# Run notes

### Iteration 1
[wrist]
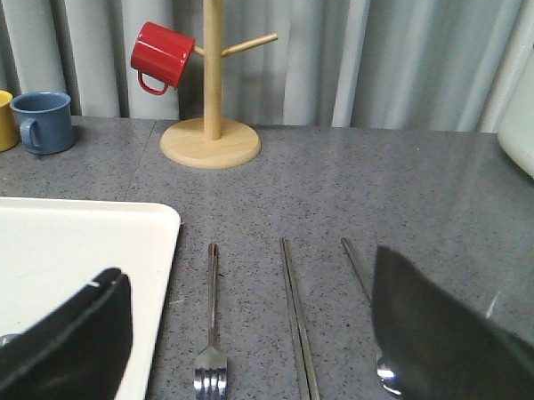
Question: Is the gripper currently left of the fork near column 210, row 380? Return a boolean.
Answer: false

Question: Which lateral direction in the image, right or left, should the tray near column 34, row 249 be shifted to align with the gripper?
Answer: right


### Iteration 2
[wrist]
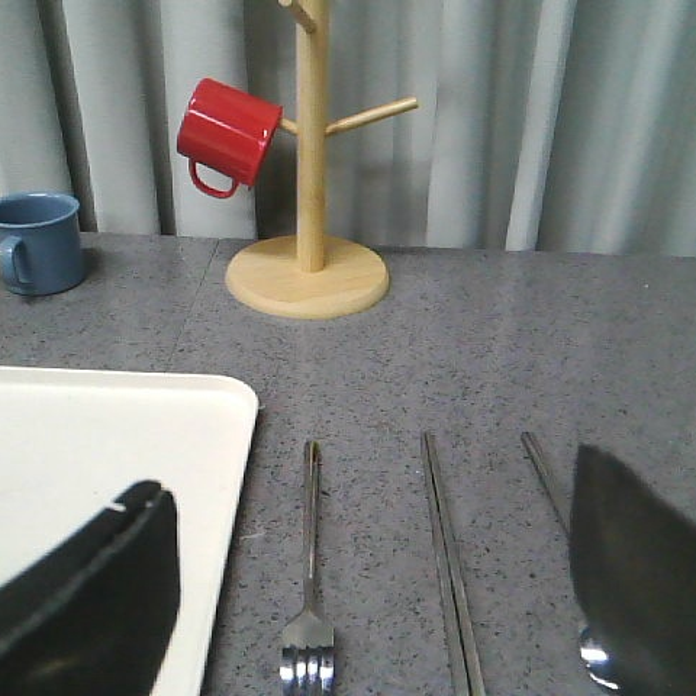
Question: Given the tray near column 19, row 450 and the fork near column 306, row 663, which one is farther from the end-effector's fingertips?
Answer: the tray


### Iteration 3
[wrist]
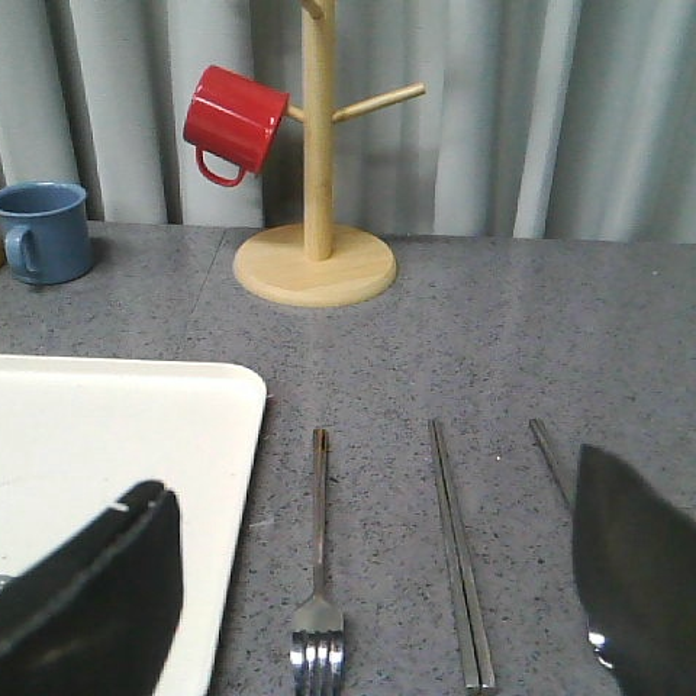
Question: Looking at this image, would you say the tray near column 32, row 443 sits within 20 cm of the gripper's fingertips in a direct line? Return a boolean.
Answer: false

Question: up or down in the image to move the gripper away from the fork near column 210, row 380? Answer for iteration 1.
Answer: up

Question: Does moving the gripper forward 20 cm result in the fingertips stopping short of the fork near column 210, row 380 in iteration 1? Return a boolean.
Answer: false

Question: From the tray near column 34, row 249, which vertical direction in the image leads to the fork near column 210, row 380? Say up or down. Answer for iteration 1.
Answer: down

